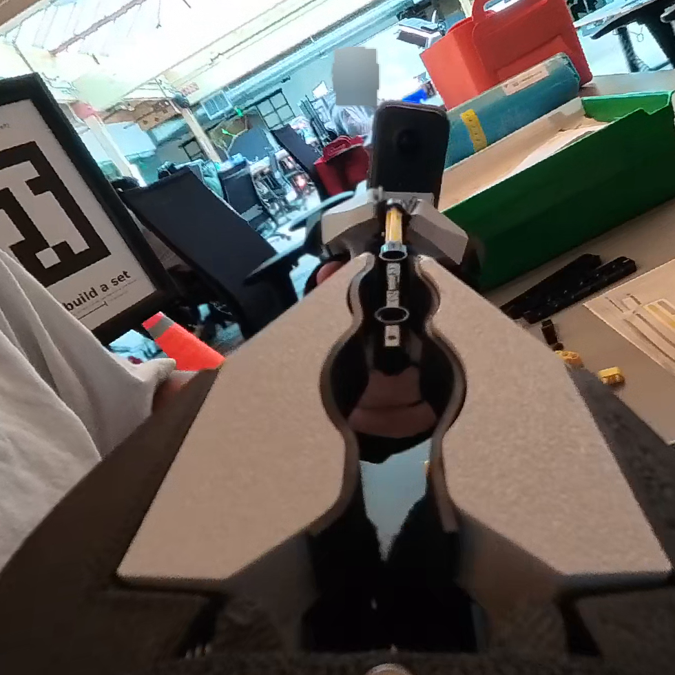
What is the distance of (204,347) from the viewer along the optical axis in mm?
2695

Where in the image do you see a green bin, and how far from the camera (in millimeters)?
(561, 180), 515 millimeters

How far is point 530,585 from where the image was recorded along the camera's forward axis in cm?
6.3

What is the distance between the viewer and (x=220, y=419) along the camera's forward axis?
0.289 ft

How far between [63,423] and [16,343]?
0.072 metres

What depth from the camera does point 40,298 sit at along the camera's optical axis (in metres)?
0.410

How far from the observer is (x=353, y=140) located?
10.864 ft

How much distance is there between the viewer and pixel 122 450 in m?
0.085

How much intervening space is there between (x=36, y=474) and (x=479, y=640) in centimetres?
24.0

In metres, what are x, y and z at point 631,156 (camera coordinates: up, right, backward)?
(0.177, 0.290, -0.506)

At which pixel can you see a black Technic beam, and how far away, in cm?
(390, 313), 13.2 cm

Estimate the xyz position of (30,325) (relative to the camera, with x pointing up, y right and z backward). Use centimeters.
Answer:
(0.9, -19.8, -39.2)

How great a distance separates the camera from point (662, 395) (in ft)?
1.023

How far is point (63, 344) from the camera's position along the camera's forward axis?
41.2 cm

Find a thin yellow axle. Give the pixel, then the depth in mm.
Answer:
(392, 227), 163 mm
